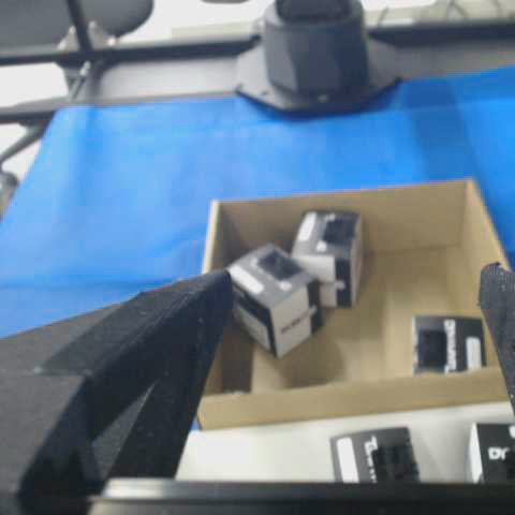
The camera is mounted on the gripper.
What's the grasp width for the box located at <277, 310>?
roughly 7.9 cm

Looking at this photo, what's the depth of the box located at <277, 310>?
roughly 49.8 cm

